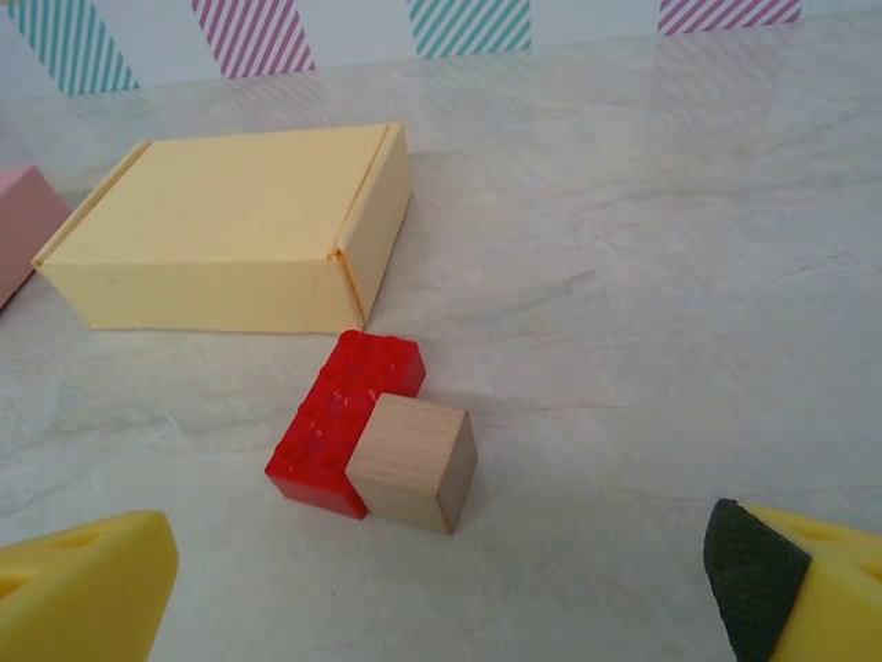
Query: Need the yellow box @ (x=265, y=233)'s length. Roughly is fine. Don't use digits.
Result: One hundred sixty-four millimetres
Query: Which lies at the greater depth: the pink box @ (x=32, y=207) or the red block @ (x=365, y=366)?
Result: The pink box
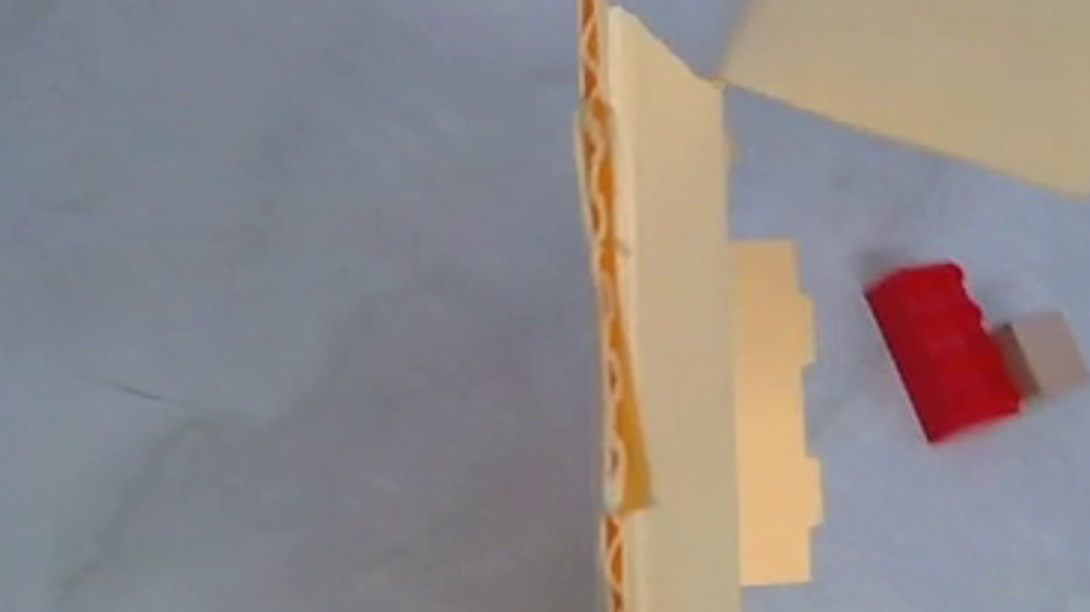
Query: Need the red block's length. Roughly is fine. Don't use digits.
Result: Sixty-two millimetres
